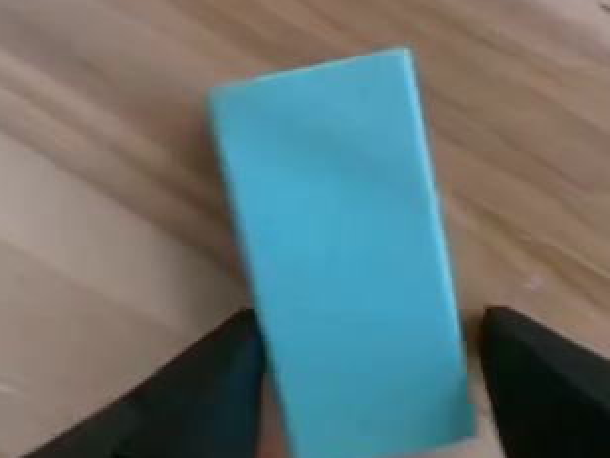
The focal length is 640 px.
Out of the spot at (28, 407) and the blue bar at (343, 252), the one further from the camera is the spot at (28, 407).
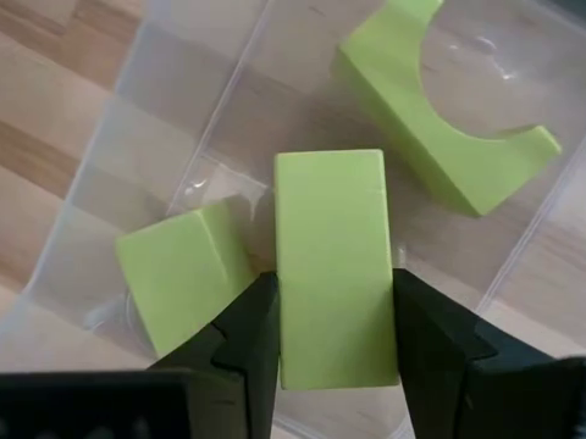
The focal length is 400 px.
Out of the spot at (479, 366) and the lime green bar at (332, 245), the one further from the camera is the lime green bar at (332, 245).
